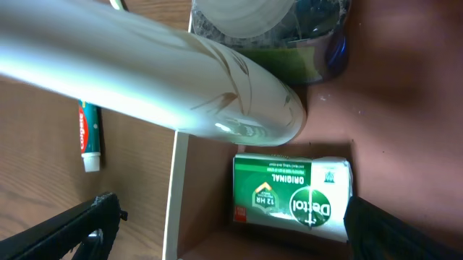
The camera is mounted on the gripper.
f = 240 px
Lateral shift needed to align the end effector with the green soap bar seen at (293, 191)?

45 millimetres right

How far forward is the green soap bar seen at (293, 191), measured from the fingertips along where the gripper points?

Approximately 62 millimetres

